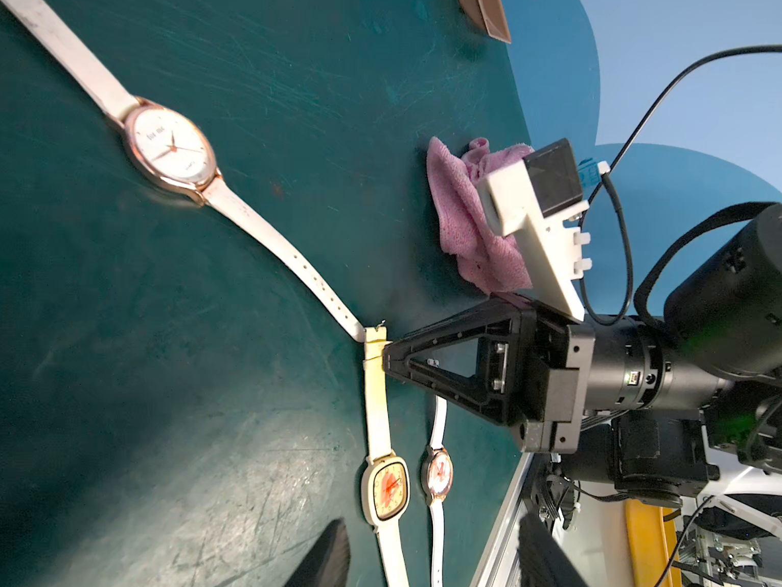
Going left to right through the image, is the smaller looped watch at 436,471 the first of the smaller looped watch at 436,471 and the white-strapped watch at 166,145 you would count?
Answer: No.
After turning the picture upside down, would the white-strapped watch at 166,145 end up nearer the top edge than the smaller looped watch at 436,471?
Answer: No.
In standard image coordinates, where y grows downward, which of the white-strapped watch at 166,145 or the smaller looped watch at 436,471 has the larger y value?
Answer: The smaller looped watch.
From the camera's viewpoint, on which side of the smaller looped watch at 436,471 is the white-strapped watch at 166,145 located: left or right?
Answer: Left.
